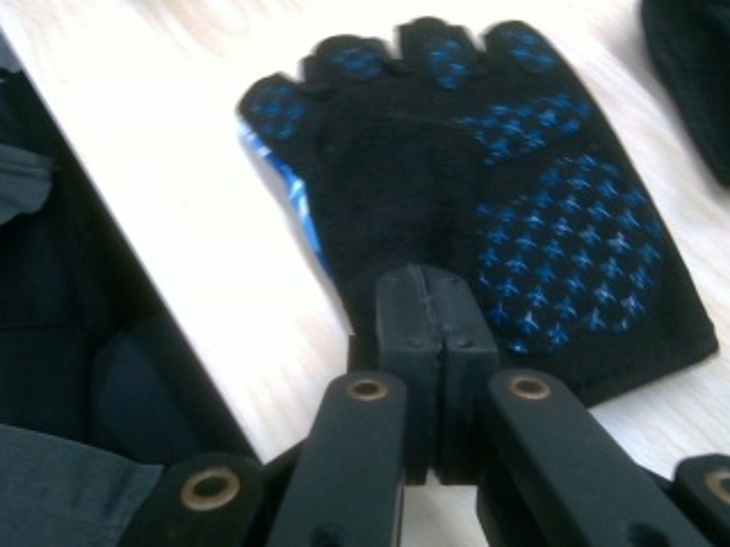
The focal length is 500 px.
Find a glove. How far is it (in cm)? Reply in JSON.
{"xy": [448, 147], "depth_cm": 13.1}
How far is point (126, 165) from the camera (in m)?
0.143
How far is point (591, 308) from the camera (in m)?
0.118
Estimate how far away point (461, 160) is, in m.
0.131
